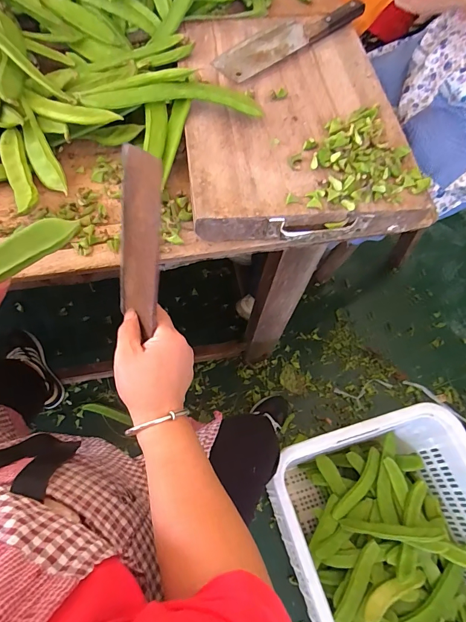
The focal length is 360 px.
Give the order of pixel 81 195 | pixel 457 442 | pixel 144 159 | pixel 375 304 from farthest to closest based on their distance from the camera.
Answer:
pixel 375 304, pixel 457 442, pixel 81 195, pixel 144 159

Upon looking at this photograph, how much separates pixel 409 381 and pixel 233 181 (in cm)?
99.1

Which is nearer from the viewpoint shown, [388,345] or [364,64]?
[364,64]

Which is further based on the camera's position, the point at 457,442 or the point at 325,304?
the point at 325,304

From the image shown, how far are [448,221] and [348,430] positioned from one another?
1.202 m

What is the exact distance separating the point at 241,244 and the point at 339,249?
2.660ft

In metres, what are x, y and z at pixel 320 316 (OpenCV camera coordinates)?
(0.297, 0.032, 1.311)

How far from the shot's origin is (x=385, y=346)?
1.279 metres

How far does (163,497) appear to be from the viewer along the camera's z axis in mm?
285

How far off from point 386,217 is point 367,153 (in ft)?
0.329

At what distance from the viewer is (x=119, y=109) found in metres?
0.541

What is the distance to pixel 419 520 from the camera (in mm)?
854

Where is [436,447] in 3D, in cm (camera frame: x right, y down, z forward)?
(47.6, 33.2, 88.9)

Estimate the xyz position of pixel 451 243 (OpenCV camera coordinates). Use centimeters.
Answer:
(84.2, -25.0, 154.4)

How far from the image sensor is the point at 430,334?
1.329 m

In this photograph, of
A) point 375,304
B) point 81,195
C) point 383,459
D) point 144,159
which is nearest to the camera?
point 144,159

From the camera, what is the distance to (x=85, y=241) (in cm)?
48.2

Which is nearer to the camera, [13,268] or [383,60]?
[13,268]

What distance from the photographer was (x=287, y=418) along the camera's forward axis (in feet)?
3.561

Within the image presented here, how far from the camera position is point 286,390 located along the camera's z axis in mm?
1142

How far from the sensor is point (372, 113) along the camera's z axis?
59.0cm

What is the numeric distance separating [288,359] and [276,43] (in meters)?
0.813

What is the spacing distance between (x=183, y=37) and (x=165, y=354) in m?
0.590
